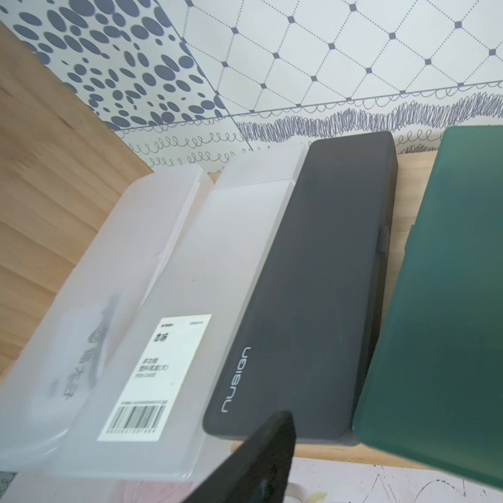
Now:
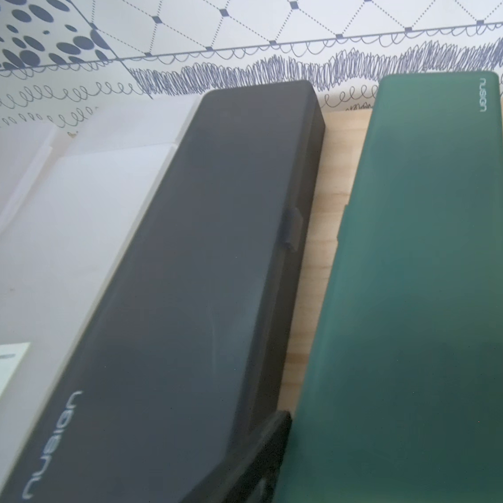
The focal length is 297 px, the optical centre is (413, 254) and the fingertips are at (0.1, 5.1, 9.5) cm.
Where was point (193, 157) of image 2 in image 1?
[308, 190]
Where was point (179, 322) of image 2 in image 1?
[311, 304]
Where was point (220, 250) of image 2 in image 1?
[335, 255]
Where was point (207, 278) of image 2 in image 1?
[327, 274]
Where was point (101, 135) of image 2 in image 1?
[238, 174]
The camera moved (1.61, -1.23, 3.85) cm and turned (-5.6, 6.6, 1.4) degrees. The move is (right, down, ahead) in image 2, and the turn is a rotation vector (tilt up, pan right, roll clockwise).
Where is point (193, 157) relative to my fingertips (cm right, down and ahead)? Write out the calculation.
In image 1: (308, 190)
Lens distortion: small
Corrected for the turn = (308, 190) rotated by (5.6, -6.6, -1.4) degrees = (262, 158)
Disparity in x = 262 - 193 = 69 px
Pixels from centre = 262 - 413 = -151 px
Depth = (focal length * move right - pixels from centre * move ahead) / disparity = (297 * 1.61 - (-151) * 3.85) / 69 = (478.17 - (-581.35)) / 69 = 1059.52 / 69 = 15.4 cm
Right of the camera: about -11.4 cm
Down from the camera: about -4.7 cm
From the fingertips = (right, down, depth) - fingertips = (-11.4, -4.7, 15.4) - (0.1, 5.1, 9.5) = (-11.5, -9.8, 5.9) cm
Between the fingers? no
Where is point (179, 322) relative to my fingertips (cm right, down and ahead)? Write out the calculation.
In image 1: (311, 304)
Lens distortion: small
Corrected for the turn = (311, 304) rotated by (5.6, -6.6, -1.4) degrees = (273, 279)
Disparity in x = 273 - 179 = 94 px
Pixels from centre = 273 - 413 = -140 px
Depth = (focal length * move right - pixels from centre * move ahead) / disparity = (297 * 1.61 - (-140) * 3.85) / 94 = (478.17 - (-539)) / 94 = 1017.17 / 94 = 10.8 cm
Right of the camera: about -8.5 cm
Down from the camera: about 2.3 cm
From the fingertips = (right, down, depth) - fingertips = (-8.5, 2.3, 10.8) - (0.1, 5.1, 9.5) = (-8.6, -2.8, 1.3) cm
Between the fingers? no
